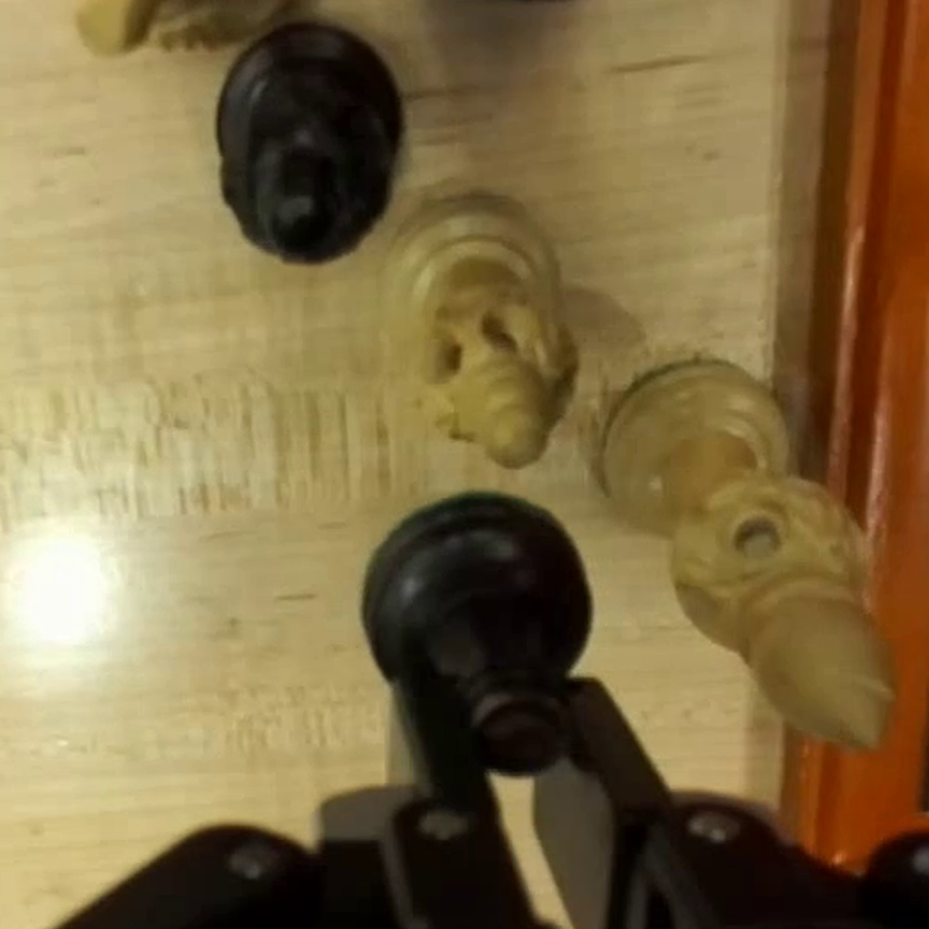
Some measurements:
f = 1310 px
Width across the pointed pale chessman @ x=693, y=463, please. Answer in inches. Approximately 1.0 in.
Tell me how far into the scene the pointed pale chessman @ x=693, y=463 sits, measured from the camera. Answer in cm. Approximately 19.5 cm.
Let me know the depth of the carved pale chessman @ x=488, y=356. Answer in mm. Approximately 163 mm.
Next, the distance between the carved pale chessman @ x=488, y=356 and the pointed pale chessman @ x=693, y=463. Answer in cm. Approximately 4.9 cm.
